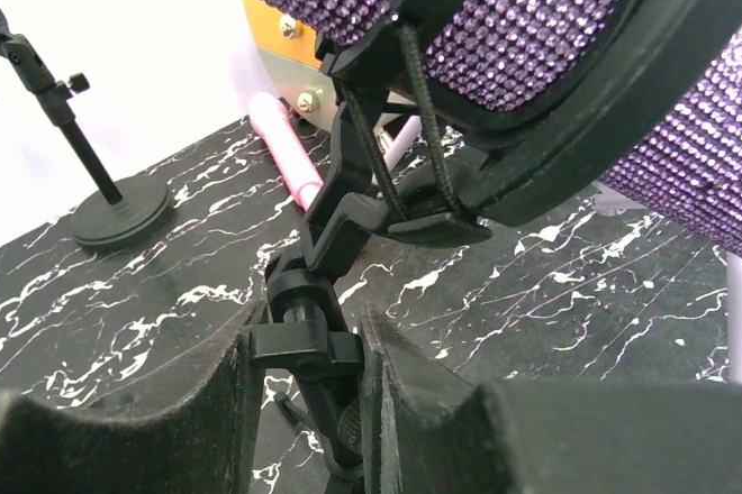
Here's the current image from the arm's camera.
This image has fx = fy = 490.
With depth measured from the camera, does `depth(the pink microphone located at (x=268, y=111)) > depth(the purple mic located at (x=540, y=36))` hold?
yes
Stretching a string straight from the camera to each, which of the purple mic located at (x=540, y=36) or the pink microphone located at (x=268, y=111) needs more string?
the pink microphone
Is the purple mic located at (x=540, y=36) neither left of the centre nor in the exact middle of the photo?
yes
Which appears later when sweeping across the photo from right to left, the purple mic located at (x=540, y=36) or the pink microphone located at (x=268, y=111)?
the pink microphone
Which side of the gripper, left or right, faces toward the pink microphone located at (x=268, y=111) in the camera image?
left
